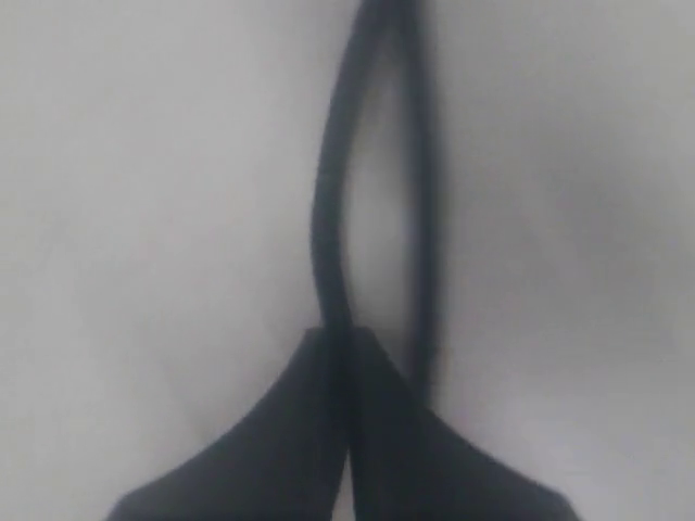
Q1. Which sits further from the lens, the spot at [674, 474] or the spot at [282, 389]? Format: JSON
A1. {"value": "spot at [674, 474]"}

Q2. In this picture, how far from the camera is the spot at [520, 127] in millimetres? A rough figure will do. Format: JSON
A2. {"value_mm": 108}

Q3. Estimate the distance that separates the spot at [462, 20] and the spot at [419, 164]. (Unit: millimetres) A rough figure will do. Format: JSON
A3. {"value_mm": 29}

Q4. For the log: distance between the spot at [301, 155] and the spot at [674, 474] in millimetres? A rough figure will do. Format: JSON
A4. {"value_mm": 104}

